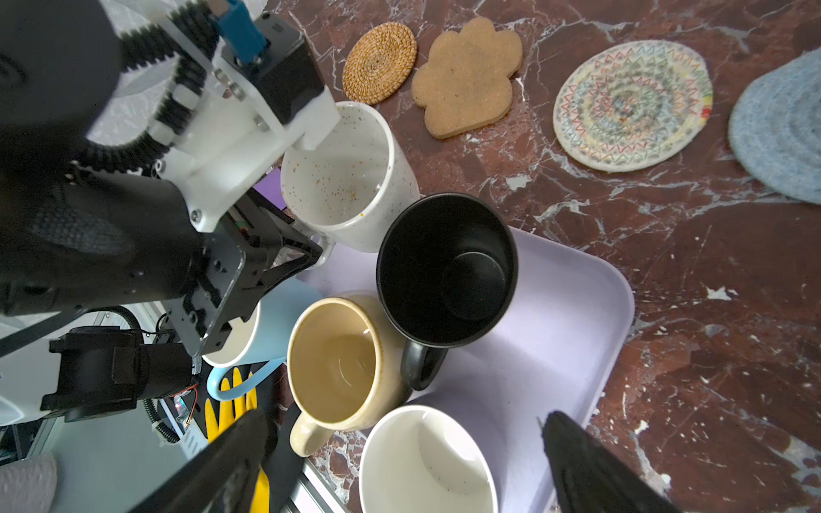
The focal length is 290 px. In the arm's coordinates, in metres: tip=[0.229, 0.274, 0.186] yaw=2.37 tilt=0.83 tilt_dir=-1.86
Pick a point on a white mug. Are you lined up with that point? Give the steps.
White mug: at (351, 177)
Going straight down, the gripper lands at: (489, 369)
Error right in the image ≈ -0.105 m
Error up in the image ≈ 0.163 m
Image right, in the arm's axes = (cos(yaw), sin(yaw)) = (cos(2.37), sin(2.37)) = (-0.717, 0.697)
Image up, in the arm's axes = (-sin(yaw), cos(yaw)) = (-0.697, -0.717)
Move = error right × image right + error up × image up = -0.105 × (-0.717, 0.697) + 0.163 × (-0.697, -0.717) = (-0.038, -0.190) m
New position = tip + move = (0.229, 0.274) + (-0.038, -0.190) = (0.191, 0.084) m
Length of the move = √((-0.038)² + (-0.190)²) = 0.194 m
Lined up (within 0.02 m)? 0.194 ≥ 0.02, so no
